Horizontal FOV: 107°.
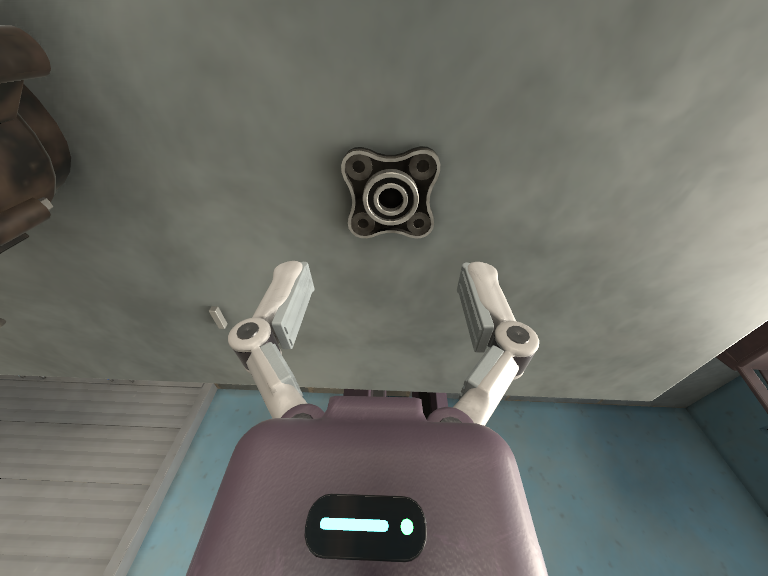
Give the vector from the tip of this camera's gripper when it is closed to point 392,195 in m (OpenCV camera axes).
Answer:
(0.005, -0.053, 0.054)

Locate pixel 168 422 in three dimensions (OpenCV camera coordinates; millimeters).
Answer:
(-1323, 826, 1742)

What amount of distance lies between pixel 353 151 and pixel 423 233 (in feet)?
0.217

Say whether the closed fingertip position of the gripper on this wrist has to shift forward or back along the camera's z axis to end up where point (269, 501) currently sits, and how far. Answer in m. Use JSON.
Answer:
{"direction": "back", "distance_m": 0.072}

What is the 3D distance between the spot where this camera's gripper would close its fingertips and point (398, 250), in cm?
8.6

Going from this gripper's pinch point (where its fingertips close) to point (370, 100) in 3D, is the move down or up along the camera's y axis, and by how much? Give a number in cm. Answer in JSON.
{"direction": "up", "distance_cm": 9.0}

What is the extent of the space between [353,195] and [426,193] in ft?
0.143

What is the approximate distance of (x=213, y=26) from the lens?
4.90 inches

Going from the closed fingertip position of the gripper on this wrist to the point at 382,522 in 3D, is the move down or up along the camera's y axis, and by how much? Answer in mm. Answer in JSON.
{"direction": "down", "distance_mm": 41}

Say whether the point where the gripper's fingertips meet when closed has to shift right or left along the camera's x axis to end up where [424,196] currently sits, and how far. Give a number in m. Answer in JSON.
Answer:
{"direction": "right", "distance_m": 0.024}

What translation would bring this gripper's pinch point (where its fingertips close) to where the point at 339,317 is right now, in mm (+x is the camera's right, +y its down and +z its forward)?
(-40, 30, 134)

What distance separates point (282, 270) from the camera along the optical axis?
112 mm

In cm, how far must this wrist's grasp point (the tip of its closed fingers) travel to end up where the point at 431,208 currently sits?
8.1

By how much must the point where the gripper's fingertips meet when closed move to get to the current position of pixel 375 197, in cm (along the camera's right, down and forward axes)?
(-0.5, -5.0, 4.7)

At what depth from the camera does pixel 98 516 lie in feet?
4.678

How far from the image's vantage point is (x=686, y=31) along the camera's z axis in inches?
4.76

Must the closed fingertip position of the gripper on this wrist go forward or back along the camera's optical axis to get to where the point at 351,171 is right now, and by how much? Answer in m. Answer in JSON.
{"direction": "forward", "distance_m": 0.042}

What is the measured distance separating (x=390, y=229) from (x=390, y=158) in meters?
0.045

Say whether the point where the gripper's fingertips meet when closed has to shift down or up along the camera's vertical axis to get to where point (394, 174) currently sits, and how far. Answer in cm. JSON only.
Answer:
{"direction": "up", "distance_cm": 5.9}

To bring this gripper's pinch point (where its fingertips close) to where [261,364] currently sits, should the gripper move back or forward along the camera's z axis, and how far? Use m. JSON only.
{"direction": "back", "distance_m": 0.038}
